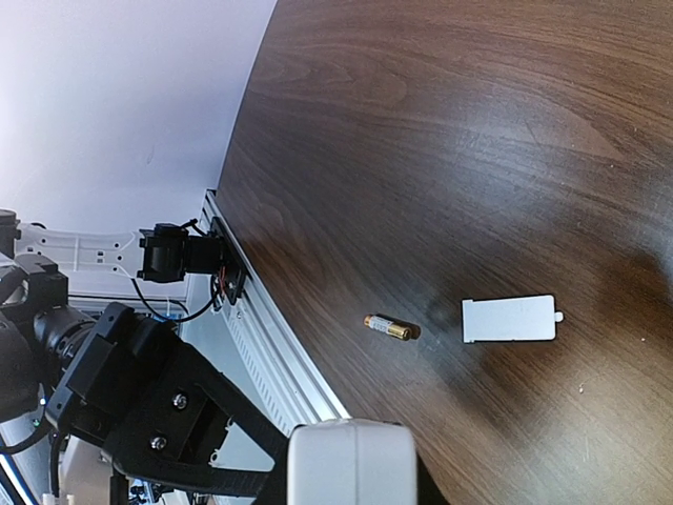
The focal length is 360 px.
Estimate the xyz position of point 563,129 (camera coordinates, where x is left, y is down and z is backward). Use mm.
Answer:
(-125, -68, -166)

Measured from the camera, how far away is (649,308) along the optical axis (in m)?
0.125

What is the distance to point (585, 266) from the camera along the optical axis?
155 mm

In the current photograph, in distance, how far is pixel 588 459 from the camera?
0.135 m

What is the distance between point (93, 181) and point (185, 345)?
63.4cm

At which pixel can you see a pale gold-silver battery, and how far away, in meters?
(389, 327), 0.257 meters

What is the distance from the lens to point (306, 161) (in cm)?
39.1

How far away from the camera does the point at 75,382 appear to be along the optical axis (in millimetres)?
108

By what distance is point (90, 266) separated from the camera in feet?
1.346

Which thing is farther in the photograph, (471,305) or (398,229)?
(398,229)

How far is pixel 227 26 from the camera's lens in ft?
1.854

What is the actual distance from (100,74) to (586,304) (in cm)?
74.9

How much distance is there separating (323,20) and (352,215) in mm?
280

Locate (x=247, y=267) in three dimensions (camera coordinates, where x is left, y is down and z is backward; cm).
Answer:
(13.6, 2.5, -50.5)

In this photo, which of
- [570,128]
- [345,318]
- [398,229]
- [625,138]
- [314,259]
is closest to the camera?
[625,138]

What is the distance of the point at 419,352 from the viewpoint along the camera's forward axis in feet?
0.795

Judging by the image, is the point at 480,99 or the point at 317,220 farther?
the point at 317,220

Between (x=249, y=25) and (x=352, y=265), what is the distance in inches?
22.00
